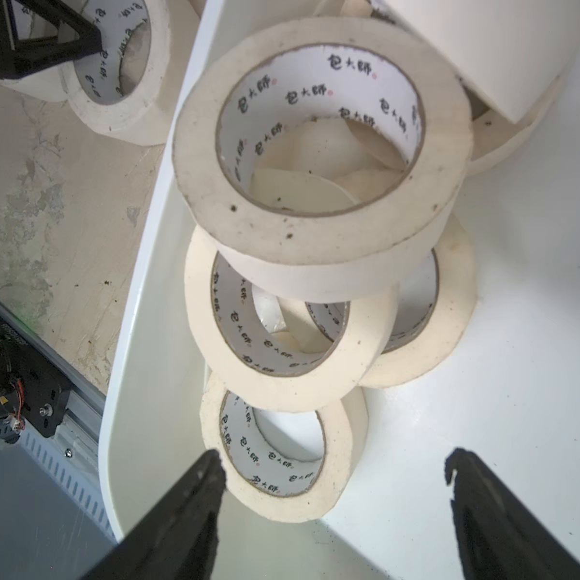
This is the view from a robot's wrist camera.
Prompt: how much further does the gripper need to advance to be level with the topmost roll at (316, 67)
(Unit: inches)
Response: 4.4 in

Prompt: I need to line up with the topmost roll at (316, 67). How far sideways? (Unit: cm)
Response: left: 1.2 cm

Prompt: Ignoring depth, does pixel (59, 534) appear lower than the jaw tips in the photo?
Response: yes

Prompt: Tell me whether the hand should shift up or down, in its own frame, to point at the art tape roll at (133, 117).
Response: up

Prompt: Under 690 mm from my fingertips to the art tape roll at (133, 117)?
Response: yes

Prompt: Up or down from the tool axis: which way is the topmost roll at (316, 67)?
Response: up

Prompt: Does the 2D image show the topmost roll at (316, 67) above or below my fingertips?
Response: above

